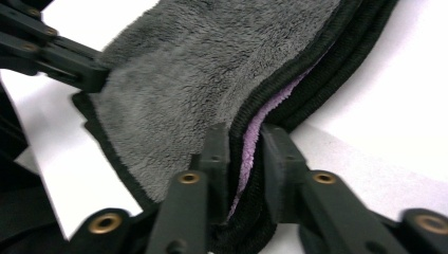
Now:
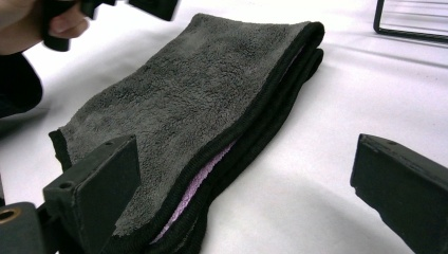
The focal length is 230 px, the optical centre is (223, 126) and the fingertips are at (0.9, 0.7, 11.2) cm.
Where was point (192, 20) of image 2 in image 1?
out of view
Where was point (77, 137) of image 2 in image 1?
[105, 99]
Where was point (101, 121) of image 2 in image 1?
[126, 77]
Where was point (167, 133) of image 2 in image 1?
[219, 89]
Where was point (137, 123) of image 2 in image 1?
[175, 78]
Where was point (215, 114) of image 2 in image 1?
[270, 48]
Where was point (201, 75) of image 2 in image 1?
[248, 10]
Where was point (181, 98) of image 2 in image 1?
[225, 43]
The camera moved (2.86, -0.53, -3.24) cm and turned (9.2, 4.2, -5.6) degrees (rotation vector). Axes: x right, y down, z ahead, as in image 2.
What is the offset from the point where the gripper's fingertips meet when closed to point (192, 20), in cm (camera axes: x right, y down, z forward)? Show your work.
Same point in image 1: out of view, so can't triangulate
Depth ≈ 24.9 cm
Right of the camera = (x - centre x) × depth / focal length = (192 - 223) × 24.9 / 230 = -3.4 cm
Down from the camera = (y - centre y) × depth / focal length = (20 - 126) × 24.9 / 230 = -11.5 cm
Offset = (right, down, depth) - fingertips = (-3.4, -11.5, 24.9) - (0.9, 0.7, 11.2) = (-4.3, -12.2, 13.7) cm
Would the fingertips close on that exact spot? no
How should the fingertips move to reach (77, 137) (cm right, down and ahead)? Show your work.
Same point in image 1: (105, 99)
Lens distortion: small, but there's too little parallax to triangulate reliably
Depth ≈ 19.4 cm
Right of the camera = (x - centre x) × depth / focal length = (77 - 223) × 19.4 / 230 = -12.3 cm
Down from the camera = (y - centre y) × depth / focal length = (137 - 126) × 19.4 / 230 = 0.9 cm
Offset = (right, down, depth) - fingertips = (-12.3, 0.9, 19.4) - (0.9, 0.7, 11.2) = (-13.2, 0.2, 8.2) cm
Would the fingertips close on that exact spot? no
